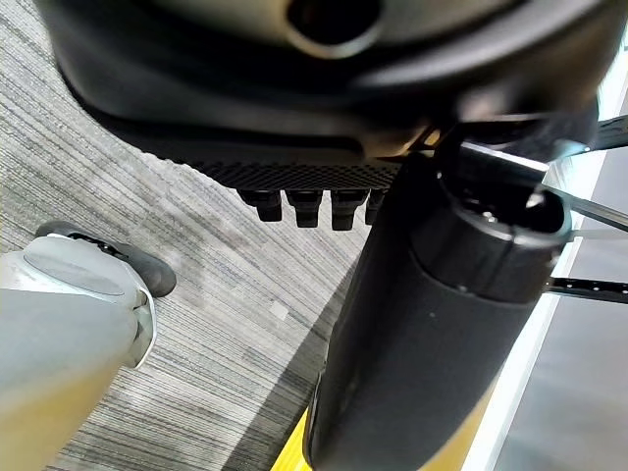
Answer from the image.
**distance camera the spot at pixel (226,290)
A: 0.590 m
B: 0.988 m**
A

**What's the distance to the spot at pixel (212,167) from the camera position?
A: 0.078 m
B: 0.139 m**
A

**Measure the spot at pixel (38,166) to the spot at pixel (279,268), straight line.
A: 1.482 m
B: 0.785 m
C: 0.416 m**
C

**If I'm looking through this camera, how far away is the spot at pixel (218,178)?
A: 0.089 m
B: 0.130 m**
A

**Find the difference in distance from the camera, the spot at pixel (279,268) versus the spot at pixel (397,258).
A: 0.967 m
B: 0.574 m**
B

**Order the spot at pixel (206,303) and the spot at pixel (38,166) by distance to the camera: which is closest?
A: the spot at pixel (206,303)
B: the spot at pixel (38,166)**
B

